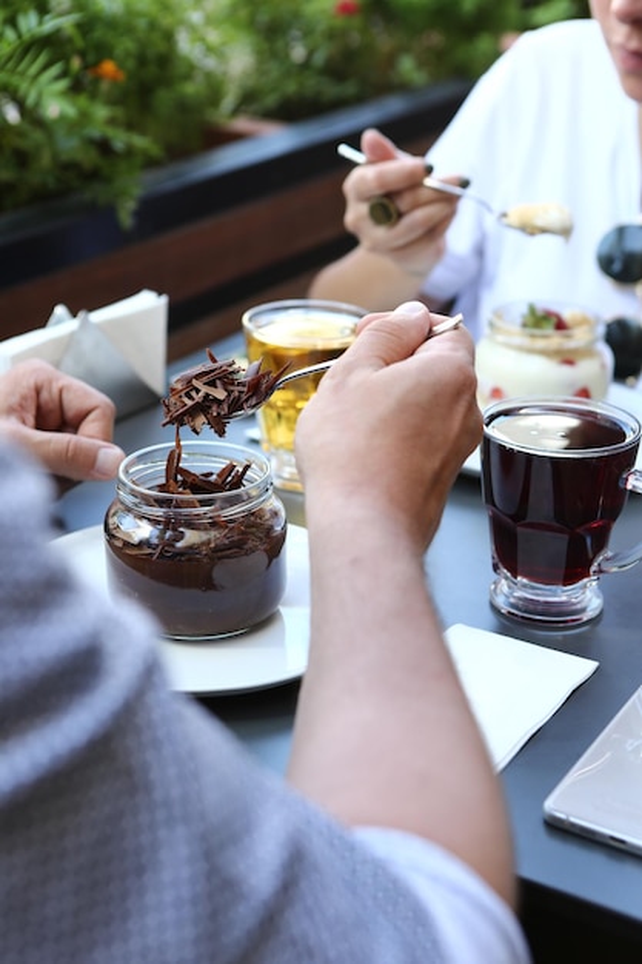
Where along the depth axis is the white plate near (x=236, y=652), counting from the camera? Use centimeters. Format: JSON Answer: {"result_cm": 95.6}
please estimate depth for the white paper napkin near (x=513, y=684)
Use centimeters. Format: JSON Answer: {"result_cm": 94.1}
Quick one: depth of the surface at (x=22, y=573)? Use centimeters. Format: JSON Answer: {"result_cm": 68.7}
